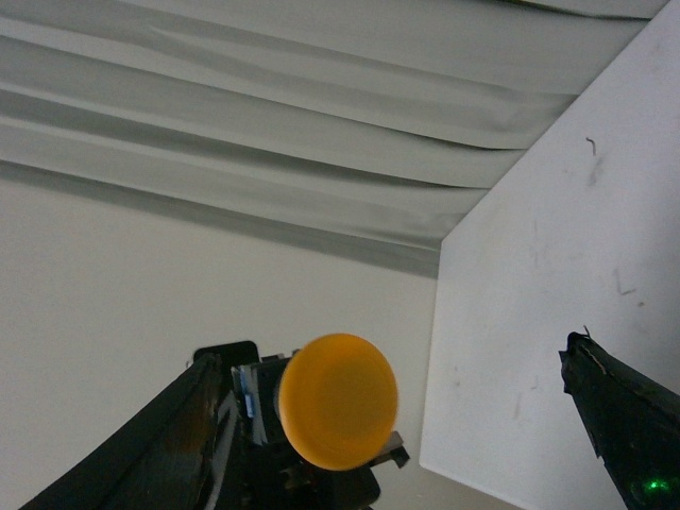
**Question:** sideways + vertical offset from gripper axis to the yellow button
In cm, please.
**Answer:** left by 0.9 cm, down by 2.1 cm

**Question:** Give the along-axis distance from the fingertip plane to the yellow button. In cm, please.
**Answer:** 1.0 cm

